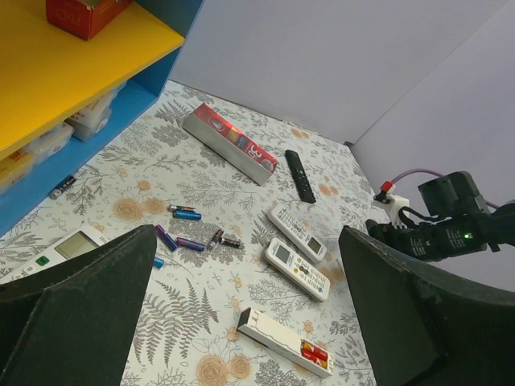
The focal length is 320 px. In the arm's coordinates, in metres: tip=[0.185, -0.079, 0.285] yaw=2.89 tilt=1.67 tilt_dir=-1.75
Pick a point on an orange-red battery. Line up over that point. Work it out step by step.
Orange-red battery: pixel (306, 346)
Going straight down, the gripper lands at: (96, 380)
Gap right in the image ≈ 0.252 m
Gap up in the image ≈ 0.080 m
Image right, in the arm's axes = (cos(yaw), sin(yaw)) = (cos(2.89), sin(2.89)) = (-0.969, 0.249)
Image up, in the arm's axes = (-sin(yaw), cos(yaw)) = (-0.249, -0.969)
Move = gap right · image right + gap up · image up = 0.252 · (-0.969, 0.249) + 0.080 · (-0.249, -0.969) = (-0.264, -0.015) m
Target = tip + move = (0.185, -0.079) + (-0.264, -0.015) = (-0.079, -0.094) m
Length of the move = √((-0.264)² + (-0.015)²) = 0.264 m
Lined up to begin with (within 0.02 m)? 0.264 ≥ 0.02, so no
